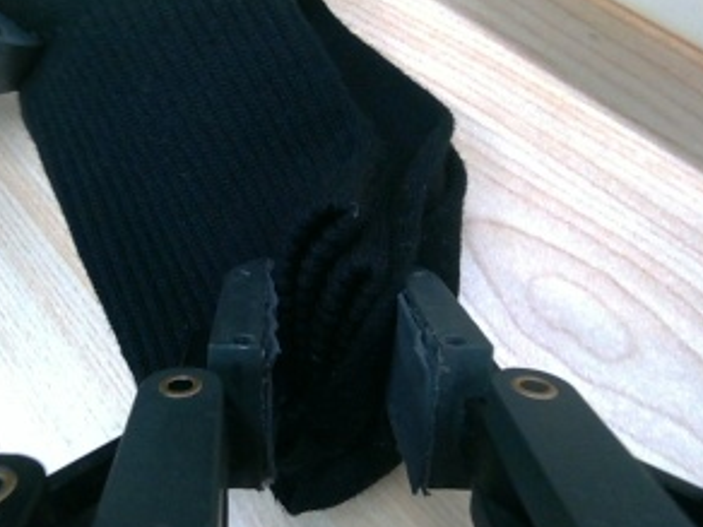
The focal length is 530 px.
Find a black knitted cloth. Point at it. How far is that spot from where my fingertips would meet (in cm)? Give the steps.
Where the fingertips would meet: pixel (324, 299), depth ≈ 11.2 cm
Black knitted cloth: pixel (244, 143), depth ≈ 10.9 cm
Ahead = object depth - fingertip depth = 10.9 - 11.2 = -0.3 cm
Right of the fingertips ≈ -1.7 cm
Down from the fingertips ≈ -3.3 cm
Straight-line distance = √(ahead² + right² + down²) = √((-0.3)² + (-1.7)² + (-3.3)²) = 3.7 cm
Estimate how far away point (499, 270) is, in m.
0.121
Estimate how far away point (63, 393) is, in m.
0.133
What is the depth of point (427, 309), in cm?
7.9
